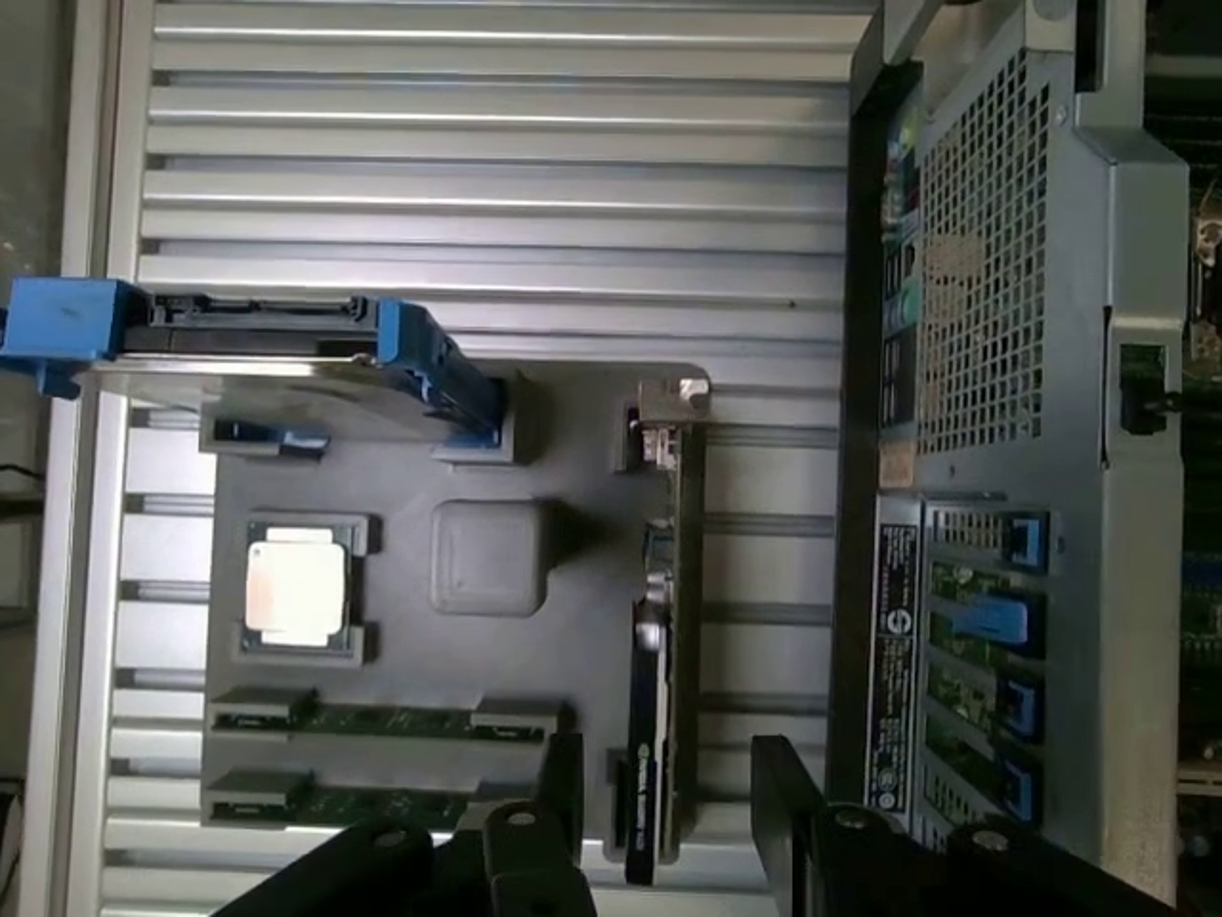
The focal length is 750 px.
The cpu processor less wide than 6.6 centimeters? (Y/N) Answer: Y
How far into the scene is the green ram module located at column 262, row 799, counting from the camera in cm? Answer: 30.5 centimeters
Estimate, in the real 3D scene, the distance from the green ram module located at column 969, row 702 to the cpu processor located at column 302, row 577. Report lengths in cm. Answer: 28.1 centimeters
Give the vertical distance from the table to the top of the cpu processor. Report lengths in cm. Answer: 2.2 centimeters
